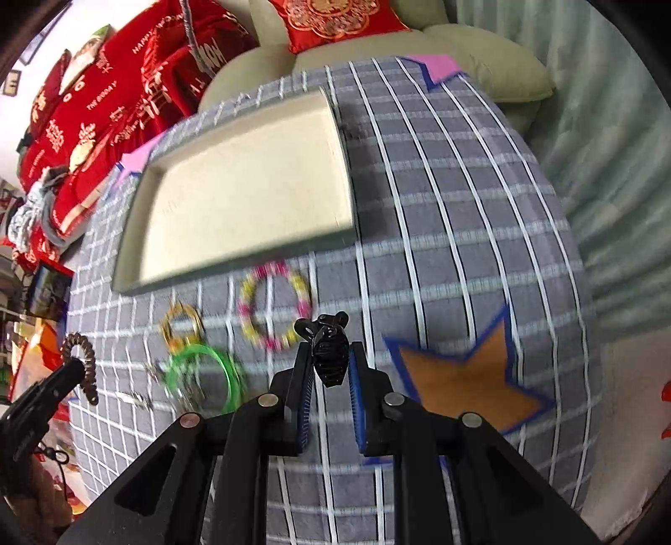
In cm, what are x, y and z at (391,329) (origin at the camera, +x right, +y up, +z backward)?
(4.6, -3.1, -18.3)

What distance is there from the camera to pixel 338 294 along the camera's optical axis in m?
0.20

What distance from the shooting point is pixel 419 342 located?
176mm

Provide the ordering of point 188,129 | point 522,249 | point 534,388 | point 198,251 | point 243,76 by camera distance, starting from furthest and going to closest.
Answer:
point 243,76 > point 188,129 > point 198,251 > point 522,249 > point 534,388

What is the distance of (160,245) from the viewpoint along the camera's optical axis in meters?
0.26

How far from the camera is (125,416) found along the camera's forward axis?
0.704ft

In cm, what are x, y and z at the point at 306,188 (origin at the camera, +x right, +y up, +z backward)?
(-2.1, 9.5, -23.5)

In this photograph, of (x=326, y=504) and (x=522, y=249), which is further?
(x=522, y=249)

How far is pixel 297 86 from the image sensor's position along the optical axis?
30.7 centimetres

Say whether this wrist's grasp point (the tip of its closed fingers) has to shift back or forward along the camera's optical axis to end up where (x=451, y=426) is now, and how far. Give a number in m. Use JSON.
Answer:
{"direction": "back", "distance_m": 0.067}

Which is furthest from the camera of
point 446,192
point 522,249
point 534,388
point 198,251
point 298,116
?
point 298,116

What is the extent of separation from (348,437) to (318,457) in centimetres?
3.0

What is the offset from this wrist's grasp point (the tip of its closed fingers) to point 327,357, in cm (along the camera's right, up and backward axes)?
(-0.2, 0.3, 1.2)

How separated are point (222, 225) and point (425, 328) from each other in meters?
0.21

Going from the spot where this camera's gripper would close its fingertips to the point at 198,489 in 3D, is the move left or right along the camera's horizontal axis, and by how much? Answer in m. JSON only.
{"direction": "left", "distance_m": 0.033}

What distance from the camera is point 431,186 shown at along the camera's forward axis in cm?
21.1

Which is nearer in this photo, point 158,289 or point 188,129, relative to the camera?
point 158,289

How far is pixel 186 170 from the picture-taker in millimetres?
297

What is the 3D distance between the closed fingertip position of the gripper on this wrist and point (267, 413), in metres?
0.07

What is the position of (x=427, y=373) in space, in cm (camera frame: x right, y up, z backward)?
(7.1, -6.2, -16.8)

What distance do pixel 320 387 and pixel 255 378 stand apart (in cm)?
5.5

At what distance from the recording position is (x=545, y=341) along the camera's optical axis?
15.0cm

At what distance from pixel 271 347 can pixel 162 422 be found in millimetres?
160

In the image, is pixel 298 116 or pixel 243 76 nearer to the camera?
pixel 298 116

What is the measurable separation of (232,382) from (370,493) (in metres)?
0.14

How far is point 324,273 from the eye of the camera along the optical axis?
0.679ft

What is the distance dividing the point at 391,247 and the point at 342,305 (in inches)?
2.38
